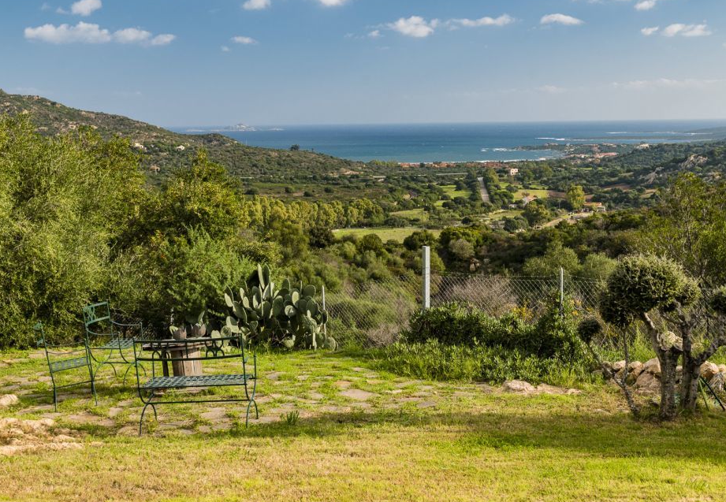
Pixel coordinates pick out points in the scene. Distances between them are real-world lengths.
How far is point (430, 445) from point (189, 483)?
1.93m

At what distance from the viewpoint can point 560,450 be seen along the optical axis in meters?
4.92

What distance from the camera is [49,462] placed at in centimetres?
464

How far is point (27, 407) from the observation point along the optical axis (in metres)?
6.68

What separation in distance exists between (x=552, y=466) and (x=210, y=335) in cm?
649

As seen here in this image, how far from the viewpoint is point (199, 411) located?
21.1ft

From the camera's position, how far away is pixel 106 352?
381 inches

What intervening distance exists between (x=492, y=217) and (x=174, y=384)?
42.0m

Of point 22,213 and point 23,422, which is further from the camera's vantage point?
point 22,213

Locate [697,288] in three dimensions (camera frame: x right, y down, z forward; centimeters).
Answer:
(298, 33, 542)

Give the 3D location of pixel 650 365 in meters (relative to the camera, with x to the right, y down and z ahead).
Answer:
(3.47, 1.38, 7.41)

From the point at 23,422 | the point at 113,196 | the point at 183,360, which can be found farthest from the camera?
the point at 113,196

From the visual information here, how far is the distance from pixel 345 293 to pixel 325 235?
17853mm

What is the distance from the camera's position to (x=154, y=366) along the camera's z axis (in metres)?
8.76

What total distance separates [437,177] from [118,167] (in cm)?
6237

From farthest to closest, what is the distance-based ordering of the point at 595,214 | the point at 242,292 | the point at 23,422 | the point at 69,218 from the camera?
1. the point at 595,214
2. the point at 69,218
3. the point at 242,292
4. the point at 23,422

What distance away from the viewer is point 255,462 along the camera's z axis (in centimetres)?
466

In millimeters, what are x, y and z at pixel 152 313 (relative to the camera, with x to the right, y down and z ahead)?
(-3752, 1113, 11861)

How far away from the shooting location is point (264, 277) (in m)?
11.4

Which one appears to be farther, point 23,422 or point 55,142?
point 55,142

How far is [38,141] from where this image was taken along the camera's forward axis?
14.5 m

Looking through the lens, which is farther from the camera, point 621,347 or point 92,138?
point 92,138

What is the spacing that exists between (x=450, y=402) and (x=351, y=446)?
6.44 feet
